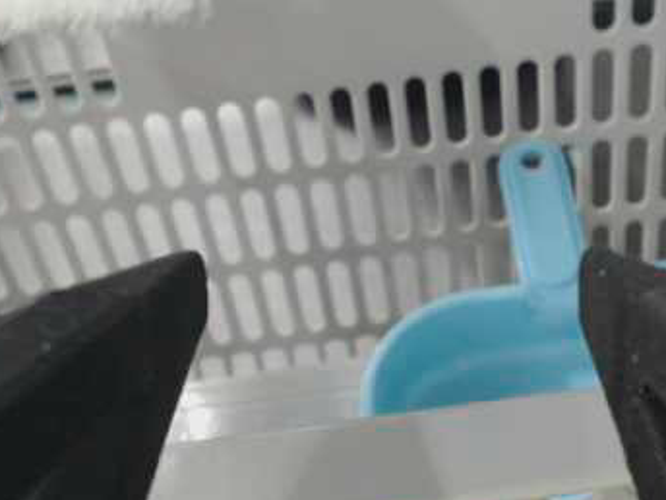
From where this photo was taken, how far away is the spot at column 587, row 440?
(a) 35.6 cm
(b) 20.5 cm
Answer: (b) 20.5 cm
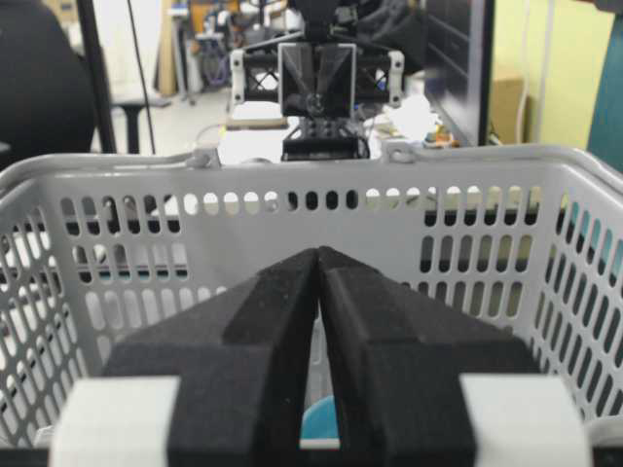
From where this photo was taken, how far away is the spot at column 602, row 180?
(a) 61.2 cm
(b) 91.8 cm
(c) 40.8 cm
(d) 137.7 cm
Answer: (c) 40.8 cm
